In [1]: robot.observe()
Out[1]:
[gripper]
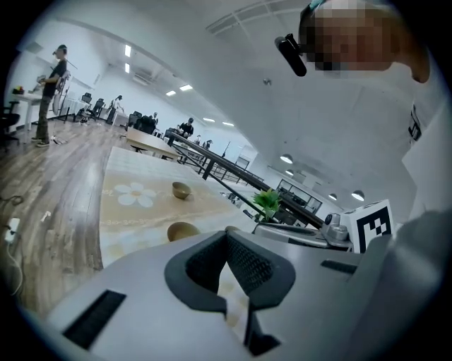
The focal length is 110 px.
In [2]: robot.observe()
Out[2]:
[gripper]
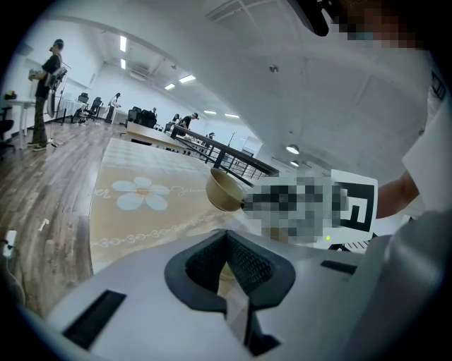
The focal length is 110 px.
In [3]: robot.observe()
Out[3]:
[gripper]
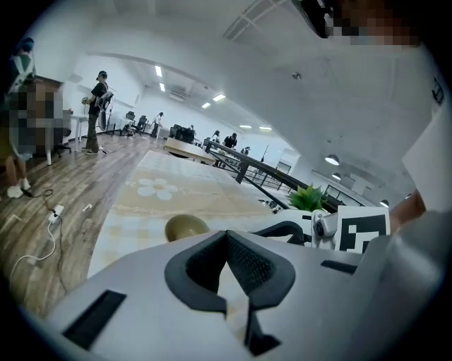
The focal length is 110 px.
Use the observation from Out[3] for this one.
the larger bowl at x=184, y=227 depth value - 28.6 cm.
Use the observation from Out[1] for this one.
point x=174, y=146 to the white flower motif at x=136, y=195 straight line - 197.9 cm.
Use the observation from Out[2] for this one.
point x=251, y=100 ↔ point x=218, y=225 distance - 349.4 cm.
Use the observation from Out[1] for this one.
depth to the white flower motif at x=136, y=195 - 36.8 cm.
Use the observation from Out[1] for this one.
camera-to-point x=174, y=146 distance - 207.3 cm.
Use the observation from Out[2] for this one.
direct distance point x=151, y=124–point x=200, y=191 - 310.8 cm.
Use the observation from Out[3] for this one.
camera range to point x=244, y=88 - 208.7 cm.
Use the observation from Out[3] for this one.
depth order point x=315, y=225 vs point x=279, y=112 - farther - Point x=279, y=112.
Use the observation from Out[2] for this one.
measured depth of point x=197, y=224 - 28.1 cm.
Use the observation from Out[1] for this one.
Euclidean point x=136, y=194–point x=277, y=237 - 51.2 cm.
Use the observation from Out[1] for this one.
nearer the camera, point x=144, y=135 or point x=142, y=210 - Point x=142, y=210.
